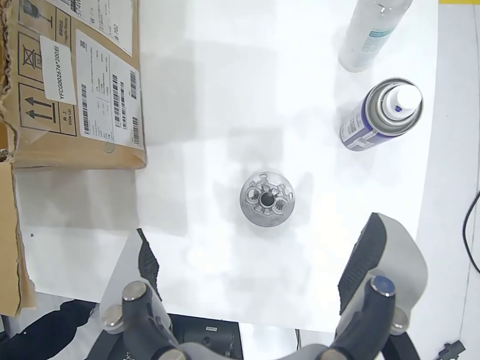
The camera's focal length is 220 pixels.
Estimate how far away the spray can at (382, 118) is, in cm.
17.4
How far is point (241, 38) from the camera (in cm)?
26.1
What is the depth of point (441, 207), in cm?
74.7
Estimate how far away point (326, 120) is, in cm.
25.9
